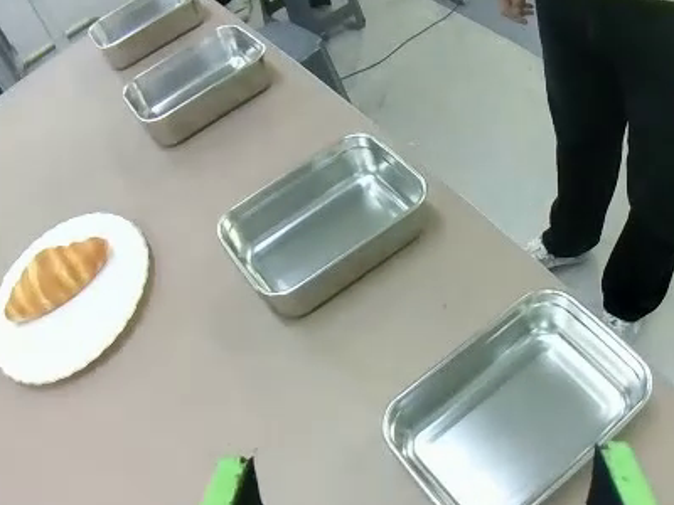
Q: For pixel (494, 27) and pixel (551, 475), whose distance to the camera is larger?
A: pixel (494, 27)
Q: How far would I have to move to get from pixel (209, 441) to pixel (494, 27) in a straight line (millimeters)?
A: 2211 mm
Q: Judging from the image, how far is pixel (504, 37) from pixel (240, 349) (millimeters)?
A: 2060 mm
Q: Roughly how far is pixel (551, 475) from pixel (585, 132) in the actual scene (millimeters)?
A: 899 mm
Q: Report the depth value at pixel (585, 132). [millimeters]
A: 1141 mm
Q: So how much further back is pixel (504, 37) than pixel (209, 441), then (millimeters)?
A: 1727 mm
